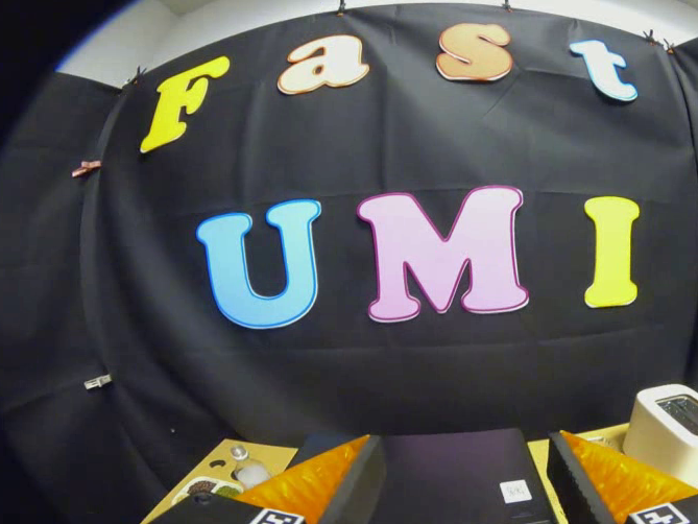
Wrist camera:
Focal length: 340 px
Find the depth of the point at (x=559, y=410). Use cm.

63.6 cm

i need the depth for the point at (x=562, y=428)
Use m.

0.632 m

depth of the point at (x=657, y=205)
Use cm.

58.5 cm

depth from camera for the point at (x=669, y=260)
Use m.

0.577 m

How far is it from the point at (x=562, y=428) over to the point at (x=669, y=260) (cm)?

58.7 cm

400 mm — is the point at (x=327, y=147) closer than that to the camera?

No

